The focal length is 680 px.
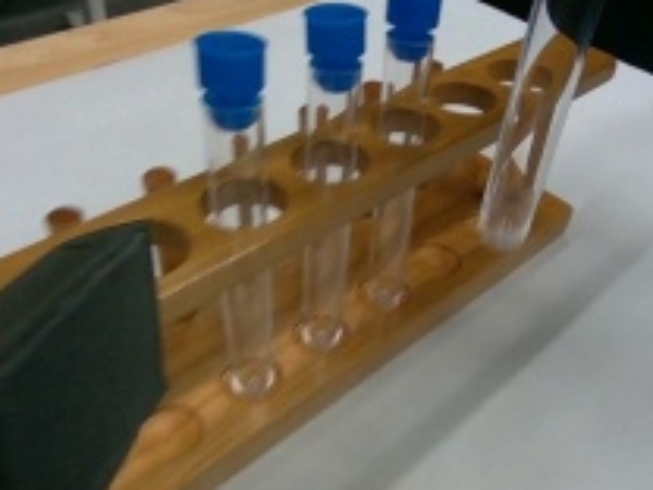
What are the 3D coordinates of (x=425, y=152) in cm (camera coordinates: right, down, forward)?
(3.0, -2.7, 19.9)

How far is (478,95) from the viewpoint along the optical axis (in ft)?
0.761

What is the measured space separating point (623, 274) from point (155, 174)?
199 mm

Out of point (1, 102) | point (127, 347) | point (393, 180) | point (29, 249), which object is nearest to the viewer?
point (127, 347)

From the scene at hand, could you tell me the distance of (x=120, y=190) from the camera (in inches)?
12.59

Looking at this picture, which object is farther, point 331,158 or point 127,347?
point 331,158

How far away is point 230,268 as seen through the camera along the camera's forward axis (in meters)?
0.162

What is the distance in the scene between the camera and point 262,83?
160 mm

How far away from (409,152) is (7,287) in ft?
0.444

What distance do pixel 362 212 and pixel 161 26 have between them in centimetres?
36.8

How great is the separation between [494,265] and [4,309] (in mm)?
218

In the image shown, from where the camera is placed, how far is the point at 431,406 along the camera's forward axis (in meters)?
0.233

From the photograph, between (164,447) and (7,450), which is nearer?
(7,450)

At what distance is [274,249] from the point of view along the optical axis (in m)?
0.169

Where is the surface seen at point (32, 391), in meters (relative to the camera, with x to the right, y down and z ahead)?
(-0.030, 0.015, 0.072)

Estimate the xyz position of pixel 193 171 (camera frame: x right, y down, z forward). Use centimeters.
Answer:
(-6.3, -3.6, 33.3)

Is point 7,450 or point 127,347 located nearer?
point 7,450

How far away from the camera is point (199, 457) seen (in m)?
0.201

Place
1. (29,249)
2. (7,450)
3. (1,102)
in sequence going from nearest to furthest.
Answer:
(7,450), (29,249), (1,102)

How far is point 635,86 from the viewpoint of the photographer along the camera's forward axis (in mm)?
422

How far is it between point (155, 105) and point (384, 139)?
0.689 feet

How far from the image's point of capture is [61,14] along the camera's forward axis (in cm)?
193.0

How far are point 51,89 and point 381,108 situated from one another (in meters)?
0.246
